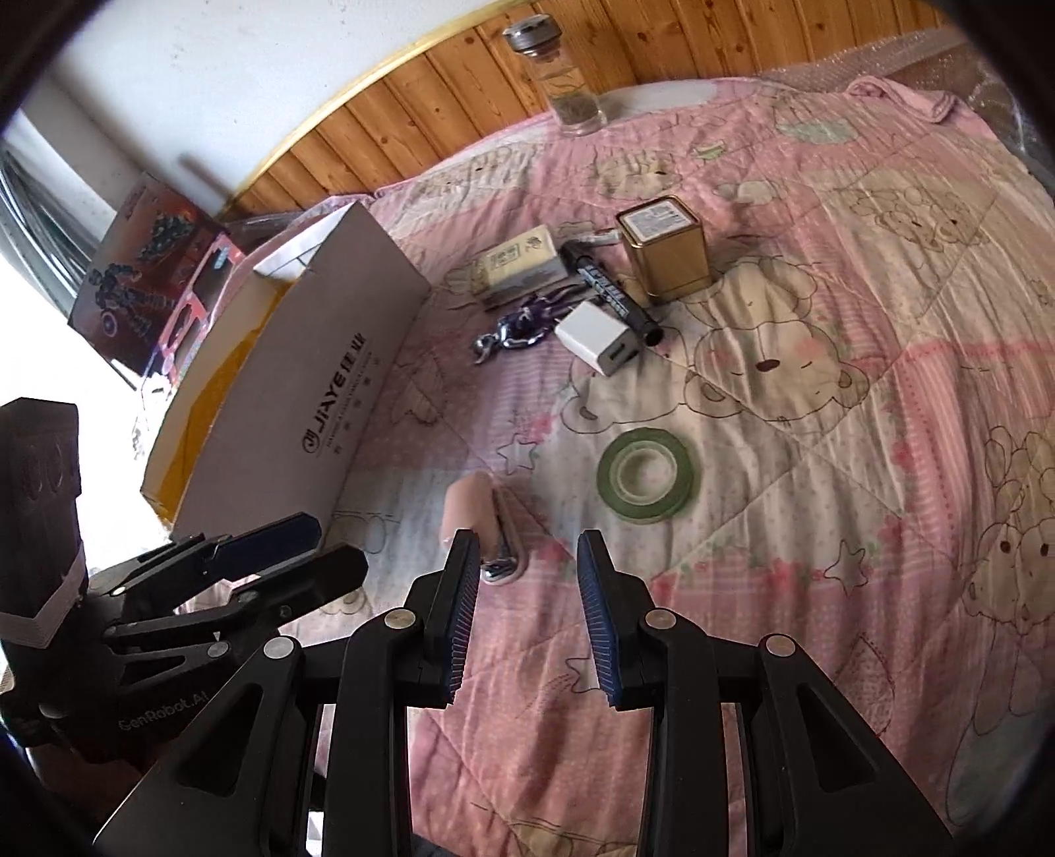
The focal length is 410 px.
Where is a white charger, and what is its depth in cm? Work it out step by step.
Location: (601, 338)
Endpoints: (581, 360), (615, 316)
Apparent size = √((615 − 581)² + (360 − 316)²) = 56 px
Physical size ≈ 3.4 cm
Depth = focal length × physical size / apparent size = 410 × 3.4 / 56 = 24.9 cm
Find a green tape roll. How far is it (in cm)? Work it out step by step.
Location: (648, 472)
Endpoints: (612, 510), (682, 441)
Apparent size = √((682 − 612)² + (510 − 441)²) = 98 px
Physical size ≈ 5.1 cm
Depth = focal length × physical size / apparent size = 410 × 5.1 / 98 = 21.3 cm
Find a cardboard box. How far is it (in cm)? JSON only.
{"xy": [310, 396], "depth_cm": 27.2}
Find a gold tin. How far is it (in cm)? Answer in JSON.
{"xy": [666, 248], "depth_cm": 21.4}
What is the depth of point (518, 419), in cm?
25.5
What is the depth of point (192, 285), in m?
0.69
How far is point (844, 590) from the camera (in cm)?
12.7
